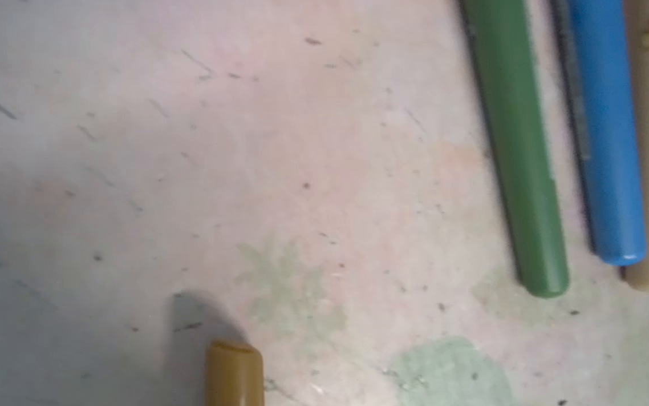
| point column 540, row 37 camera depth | 12.3 cm. |
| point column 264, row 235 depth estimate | 9.1 cm. |
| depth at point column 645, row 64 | 13.1 cm. |
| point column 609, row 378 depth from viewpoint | 13.9 cm. |
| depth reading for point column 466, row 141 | 11.4 cm. |
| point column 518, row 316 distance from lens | 12.3 cm. |
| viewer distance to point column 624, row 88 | 12.2 cm. |
